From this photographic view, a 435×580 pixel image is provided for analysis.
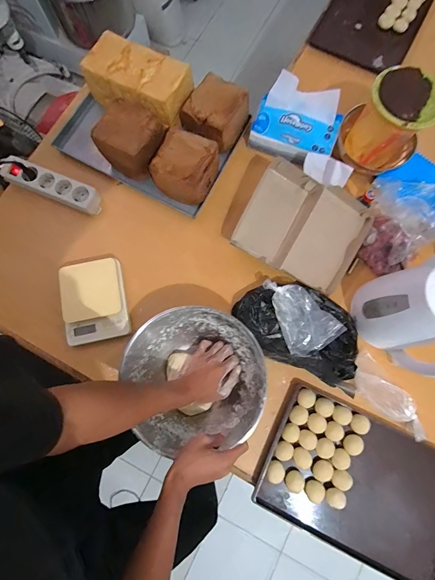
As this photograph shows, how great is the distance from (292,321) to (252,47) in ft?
5.700

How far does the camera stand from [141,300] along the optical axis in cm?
66.0

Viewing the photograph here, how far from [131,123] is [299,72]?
470 mm

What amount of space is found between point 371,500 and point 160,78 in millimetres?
999

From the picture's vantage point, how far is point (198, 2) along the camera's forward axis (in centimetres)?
159.1

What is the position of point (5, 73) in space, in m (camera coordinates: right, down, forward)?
(-0.893, -0.913, 1.250)

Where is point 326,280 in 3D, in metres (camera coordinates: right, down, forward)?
(0.250, -0.022, 0.682)

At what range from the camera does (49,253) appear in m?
0.774

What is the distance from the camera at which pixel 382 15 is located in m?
0.784

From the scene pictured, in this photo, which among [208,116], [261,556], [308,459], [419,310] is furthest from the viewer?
[261,556]

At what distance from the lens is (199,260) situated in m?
0.688

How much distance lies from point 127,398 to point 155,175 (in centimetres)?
45.9

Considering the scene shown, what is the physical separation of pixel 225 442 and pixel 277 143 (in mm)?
628

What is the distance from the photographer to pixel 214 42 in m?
1.733

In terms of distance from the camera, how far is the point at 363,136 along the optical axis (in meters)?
0.653

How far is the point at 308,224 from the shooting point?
2.116 feet

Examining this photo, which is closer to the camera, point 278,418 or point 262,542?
point 278,418

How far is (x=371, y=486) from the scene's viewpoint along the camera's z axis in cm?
61.0

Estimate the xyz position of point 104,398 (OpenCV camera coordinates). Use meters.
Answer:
(-0.158, 0.152, 0.415)

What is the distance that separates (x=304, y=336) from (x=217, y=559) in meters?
1.144

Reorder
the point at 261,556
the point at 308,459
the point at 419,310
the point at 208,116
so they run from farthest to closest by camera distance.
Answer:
the point at 261,556
the point at 208,116
the point at 308,459
the point at 419,310

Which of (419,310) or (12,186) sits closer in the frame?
(419,310)

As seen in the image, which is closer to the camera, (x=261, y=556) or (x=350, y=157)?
(x=350, y=157)
